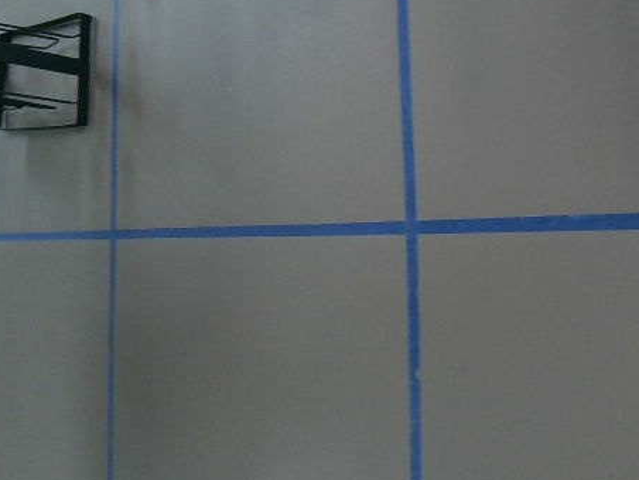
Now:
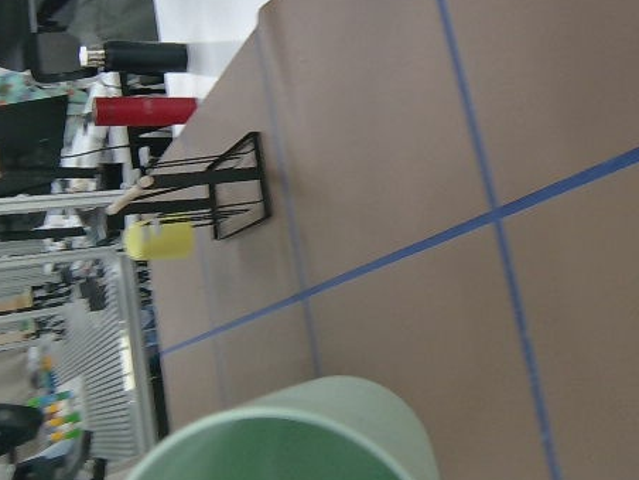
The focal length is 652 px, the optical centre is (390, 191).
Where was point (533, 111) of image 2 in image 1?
[497, 126]
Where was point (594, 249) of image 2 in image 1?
[529, 306]
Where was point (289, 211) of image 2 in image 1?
[114, 128]
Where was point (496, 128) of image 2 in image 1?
[441, 128]
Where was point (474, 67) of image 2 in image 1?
[430, 46]
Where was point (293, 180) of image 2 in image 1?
[130, 94]
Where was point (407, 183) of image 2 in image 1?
[298, 151]
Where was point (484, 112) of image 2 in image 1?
[428, 104]
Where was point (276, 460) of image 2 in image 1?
out of view
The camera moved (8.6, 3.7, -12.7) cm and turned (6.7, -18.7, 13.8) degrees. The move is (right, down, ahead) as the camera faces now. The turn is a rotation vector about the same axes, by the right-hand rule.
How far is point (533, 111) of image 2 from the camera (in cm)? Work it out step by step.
Match in image 1: (497, 126)
Lens distortion: small
With the camera's turn undone = (497, 126) rotated by (-6.7, 18.7, -13.8) degrees = (721, 146)
Shift in x = 721 - 533 = 188 px
Pixels from centre = 721 - 390 = 331 px
Depth = (focal length * move right - pixels from centre * move ahead) / shift = (652 * 8.6 - 331 * (-12.7)) / 188 = (5607.2 - (-4203.7)) / 188 = 9810.9 / 188 = 52.2 cm
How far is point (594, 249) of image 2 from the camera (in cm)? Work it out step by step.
Match in image 1: (529, 306)
Lens distortion: small
With the camera's turn undone = (529, 306) rotated by (-6.7, 18.7, -13.8) degrees = (823, 338)
Shift in x = 823 - 594 = 229 px
Pixels from centre = 823 - 390 = 433 px
Depth = (focal length * move right - pixels from centre * move ahead) / shift = (652 * 8.6 - 433 * (-12.7)) / 229 = (5607.2 - (-5499.1)) / 229 = 11106.3 / 229 = 48.5 cm
